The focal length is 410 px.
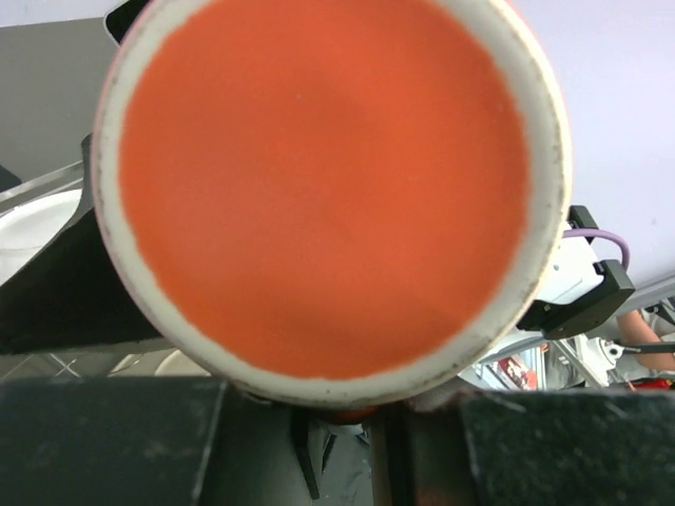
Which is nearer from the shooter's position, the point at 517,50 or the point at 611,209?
the point at 517,50

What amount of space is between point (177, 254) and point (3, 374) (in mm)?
440

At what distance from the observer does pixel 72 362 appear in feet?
1.408

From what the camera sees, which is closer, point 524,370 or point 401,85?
point 401,85

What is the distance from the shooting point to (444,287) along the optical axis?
0.072m

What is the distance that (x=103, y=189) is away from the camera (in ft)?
0.254

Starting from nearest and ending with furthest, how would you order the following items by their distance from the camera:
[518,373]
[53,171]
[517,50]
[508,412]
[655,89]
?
[508,412] → [517,50] → [53,171] → [655,89] → [518,373]

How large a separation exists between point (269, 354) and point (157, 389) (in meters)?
0.039

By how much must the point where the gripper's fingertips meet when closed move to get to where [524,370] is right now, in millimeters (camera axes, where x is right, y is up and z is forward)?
(487, -294, 950)

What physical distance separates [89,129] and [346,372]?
0.655 metres

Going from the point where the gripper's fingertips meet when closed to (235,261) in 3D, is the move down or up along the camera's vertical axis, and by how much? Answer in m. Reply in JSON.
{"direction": "up", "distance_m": 0.018}

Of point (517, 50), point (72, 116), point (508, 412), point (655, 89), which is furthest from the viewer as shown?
point (655, 89)

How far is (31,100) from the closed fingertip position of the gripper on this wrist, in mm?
613

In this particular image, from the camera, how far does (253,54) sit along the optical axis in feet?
0.250

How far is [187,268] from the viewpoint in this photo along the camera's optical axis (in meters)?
0.078

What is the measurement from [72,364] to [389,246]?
47.4cm

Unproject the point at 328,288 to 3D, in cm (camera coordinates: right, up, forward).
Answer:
(-0.3, -0.6, 7.4)

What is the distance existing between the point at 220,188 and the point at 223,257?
0.043ft

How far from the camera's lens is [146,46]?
2.98 inches

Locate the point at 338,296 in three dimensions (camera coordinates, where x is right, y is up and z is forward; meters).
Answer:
(-0.001, -0.008, 0.073)

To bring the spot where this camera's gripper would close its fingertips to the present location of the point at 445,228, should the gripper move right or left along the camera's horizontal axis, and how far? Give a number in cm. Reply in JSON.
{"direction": "right", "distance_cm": 1.7}

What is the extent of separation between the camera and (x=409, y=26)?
0.236 feet

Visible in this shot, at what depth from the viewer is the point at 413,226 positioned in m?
0.073

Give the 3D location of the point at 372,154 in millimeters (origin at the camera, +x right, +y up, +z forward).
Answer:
(5, 18, 74)

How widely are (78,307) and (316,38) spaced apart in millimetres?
92

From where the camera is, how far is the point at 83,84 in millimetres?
612

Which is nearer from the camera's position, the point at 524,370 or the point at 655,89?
the point at 655,89
